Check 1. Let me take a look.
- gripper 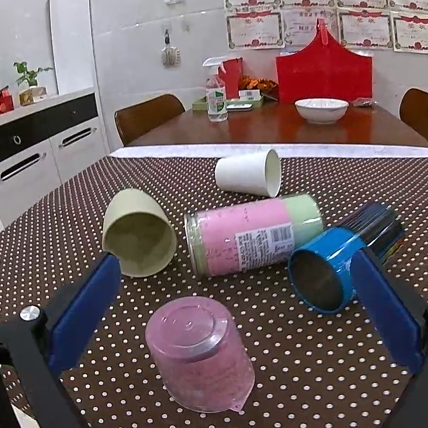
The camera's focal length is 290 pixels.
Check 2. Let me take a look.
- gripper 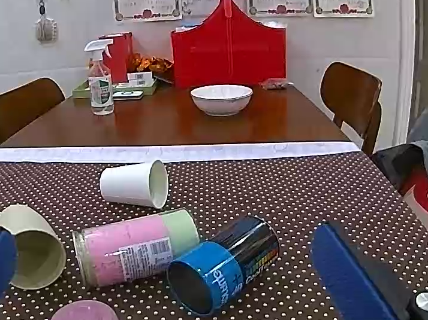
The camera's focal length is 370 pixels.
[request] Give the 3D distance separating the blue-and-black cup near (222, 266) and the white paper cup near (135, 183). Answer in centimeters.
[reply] ~22.9 cm
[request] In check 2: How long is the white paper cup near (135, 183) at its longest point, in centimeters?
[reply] Around 10.7 cm, longest side.
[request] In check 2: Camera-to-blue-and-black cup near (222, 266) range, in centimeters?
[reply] Roughly 32.7 cm.
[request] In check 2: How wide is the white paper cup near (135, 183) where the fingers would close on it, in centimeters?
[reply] Best guess: 6.2 cm.
